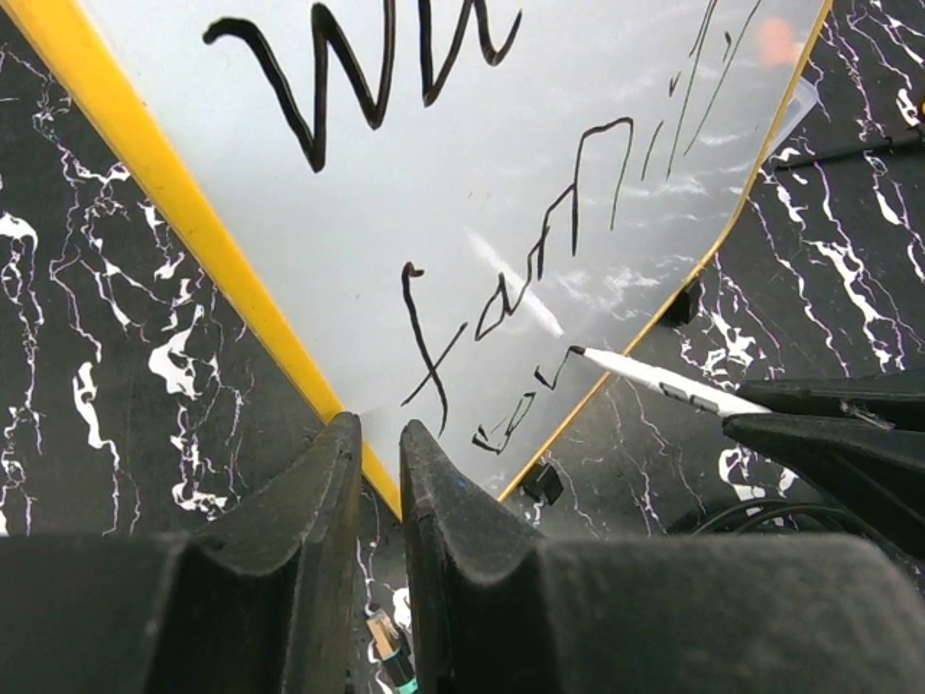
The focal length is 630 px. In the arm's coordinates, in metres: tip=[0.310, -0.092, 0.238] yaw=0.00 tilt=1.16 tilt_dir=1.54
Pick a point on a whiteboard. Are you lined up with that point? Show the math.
Whiteboard: at (469, 162)
Going straight down, the gripper lands at: (371, 444)
Gap right in the picture ~ 0.018 m
Gap up in the picture ~ 0.053 m
Picture right, in the arm's axes = (cos(yaw), sin(yaw)) = (cos(0.00), sin(0.00)) = (1.000, 0.000)
Picture up, in the arm's axes = (-sin(yaw), cos(yaw)) = (0.000, 1.000)
Move = gap right * picture right + gap up * picture up = 0.018 * (1.000, 0.000) + 0.053 * (0.000, 1.000) = (0.018, 0.053) m
New position = tip + move = (0.310, -0.092) + (0.018, 0.053) = (0.328, -0.039) m
Length of the move = sqrt(0.018**2 + 0.053**2) = 0.056 m
Lined up (within 0.02 m)? 0.056 >= 0.02, so no
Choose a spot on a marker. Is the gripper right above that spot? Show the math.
Marker: at (681, 389)
Going straight down, the gripper lands at: (371, 444)
Gap right in the picture ~ 0.130 m
Gap up in the picture ~ 0.032 m
Picture right, in the arm's axes = (cos(yaw), sin(yaw)) = (cos(0.00), sin(0.00)) = (1.000, 0.000)
Picture up, in the arm's axes = (-sin(yaw), cos(yaw)) = (0.000, 1.000)
Move = gap right * picture right + gap up * picture up = 0.130 * (1.000, 0.000) + 0.032 * (0.000, 1.000) = (0.130, 0.032) m
New position = tip + move = (0.310, -0.092) + (0.130, 0.032) = (0.440, -0.060) m
Length of the move = sqrt(0.130**2 + 0.032**2) = 0.134 m
Lined up (within 0.02 m)? 0.134 >= 0.02, so no
